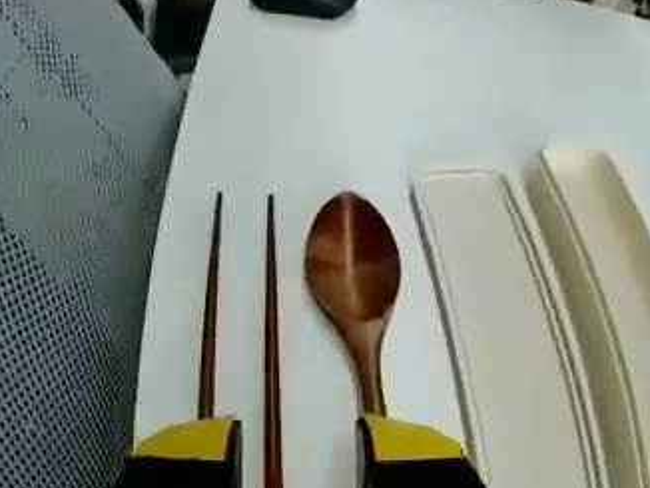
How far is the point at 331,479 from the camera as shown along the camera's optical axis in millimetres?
138

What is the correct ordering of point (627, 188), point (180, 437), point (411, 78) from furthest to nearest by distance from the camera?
point (411, 78), point (627, 188), point (180, 437)

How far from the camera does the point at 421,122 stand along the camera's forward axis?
24.5 cm

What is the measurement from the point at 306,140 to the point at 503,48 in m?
0.202

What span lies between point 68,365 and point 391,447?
5.29 inches

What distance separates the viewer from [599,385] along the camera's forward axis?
15.3cm

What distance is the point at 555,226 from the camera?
19.8 centimetres

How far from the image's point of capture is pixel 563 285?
0.182 meters

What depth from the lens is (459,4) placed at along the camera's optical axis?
34.9cm

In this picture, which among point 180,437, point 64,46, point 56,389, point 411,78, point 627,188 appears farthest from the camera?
point 411,78

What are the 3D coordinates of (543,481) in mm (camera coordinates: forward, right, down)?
(133, 89, 94)

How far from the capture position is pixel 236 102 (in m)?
0.256

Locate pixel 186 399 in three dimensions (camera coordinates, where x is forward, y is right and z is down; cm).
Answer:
(15.4, -5.4, 6.2)

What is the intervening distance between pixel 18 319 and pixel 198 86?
19.9 centimetres

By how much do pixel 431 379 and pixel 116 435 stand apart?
0.139 m

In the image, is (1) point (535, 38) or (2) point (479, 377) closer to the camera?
(2) point (479, 377)

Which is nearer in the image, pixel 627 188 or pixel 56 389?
pixel 56 389

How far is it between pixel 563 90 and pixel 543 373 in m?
0.226

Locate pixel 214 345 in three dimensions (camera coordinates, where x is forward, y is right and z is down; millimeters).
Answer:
(168, -45, 42)

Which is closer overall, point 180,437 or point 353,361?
point 180,437

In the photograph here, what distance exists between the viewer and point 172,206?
208 millimetres

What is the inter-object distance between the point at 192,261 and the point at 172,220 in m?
0.029

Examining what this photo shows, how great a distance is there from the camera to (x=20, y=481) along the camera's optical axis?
0.106m
